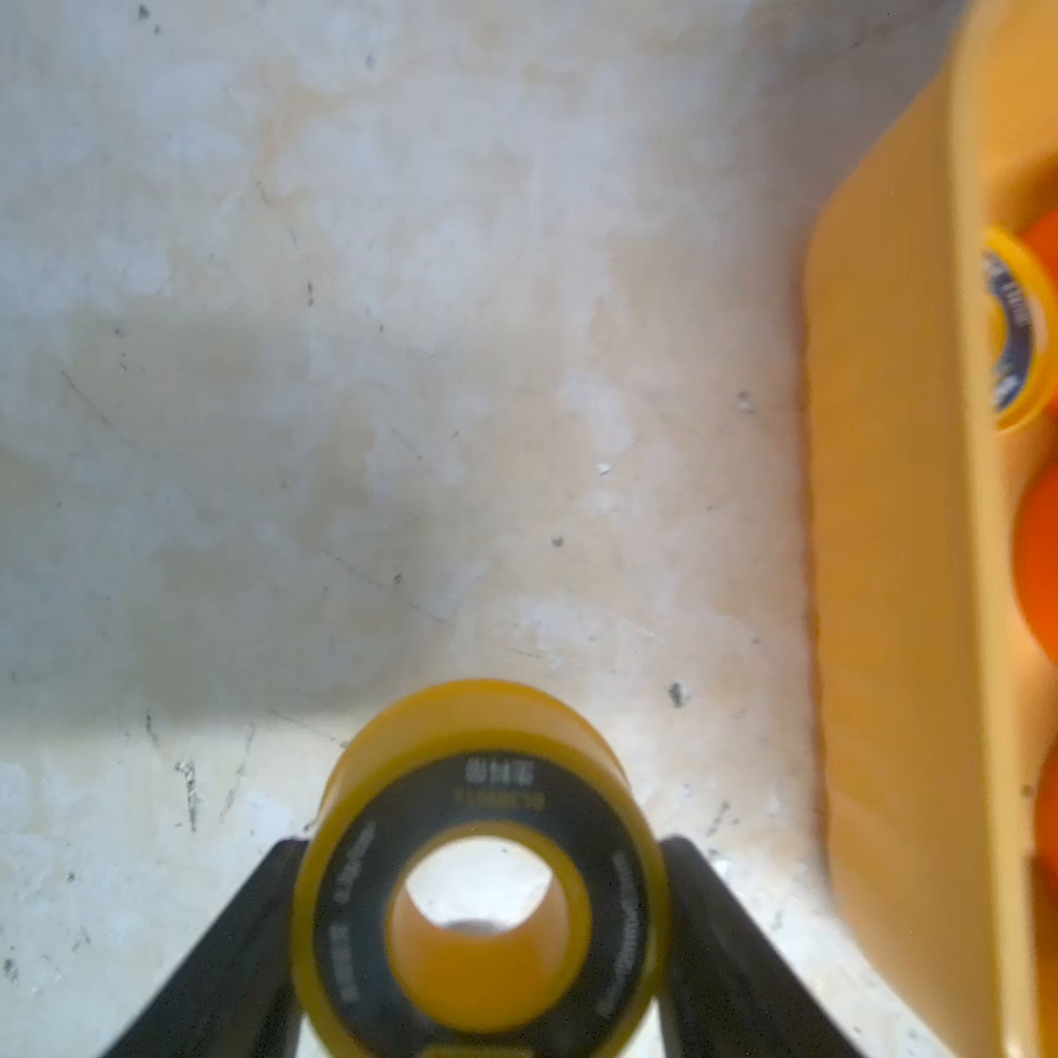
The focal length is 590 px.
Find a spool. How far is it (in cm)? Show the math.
Position in the image: (475, 758)
Endpoints: (302, 870), (662, 865)
Apparent span = sqrt((662 - 302)^2 + (870 - 865)^2) = 360 px
Actual span ≈ 4.8 cm
Depth = focal length * actual span / apparent span = 590 * 4.8 / 360 = 7.9 cm
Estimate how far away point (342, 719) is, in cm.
15.5
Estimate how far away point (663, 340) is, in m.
0.171
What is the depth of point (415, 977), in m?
0.082
